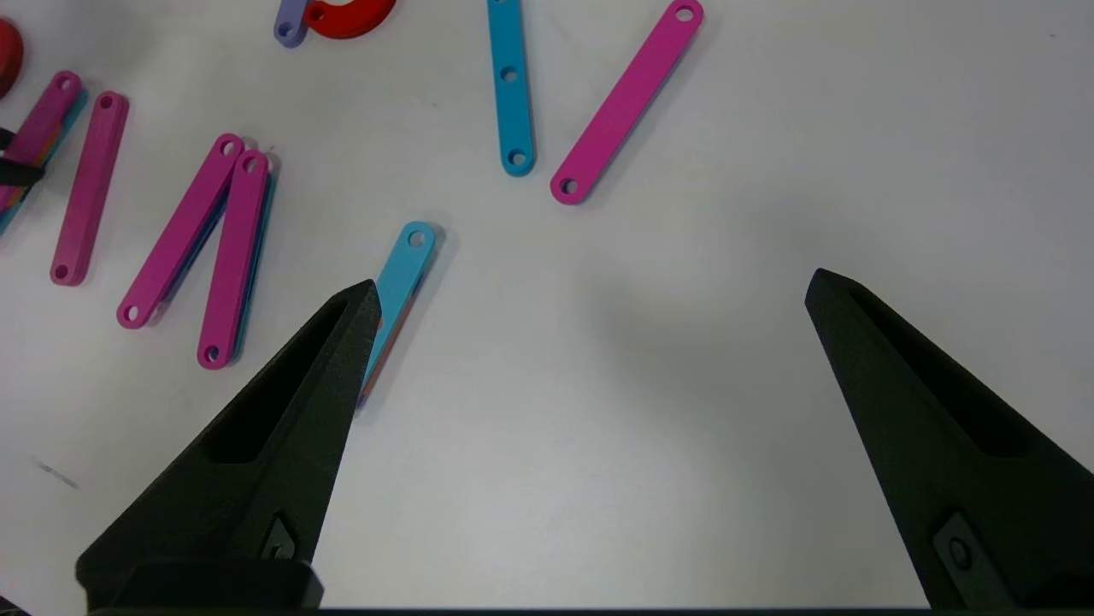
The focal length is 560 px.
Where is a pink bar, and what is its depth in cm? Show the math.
Position in the image: (112, 105)
Endpoints: (64, 285), (115, 92)
Apparent size = √((115 − 64)² + (285 − 92)²) = 200 px
Physical size ≈ 12.7 cm
Depth = focal length × physical size / apparent size = 560 × 12.7 / 200 = 35.6 cm
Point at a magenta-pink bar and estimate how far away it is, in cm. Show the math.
Position in the image: (188, 223)
Endpoints: (127, 327), (238, 137)
Apparent size = √((238 − 127)² + (327 − 137)²) = 220 px
Physical size ≈ 12.9 cm
Depth = focal length × physical size / apparent size = 560 × 12.9 / 220 = 32.8 cm
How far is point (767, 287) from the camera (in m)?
0.279
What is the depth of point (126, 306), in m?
0.324
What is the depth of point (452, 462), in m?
0.291
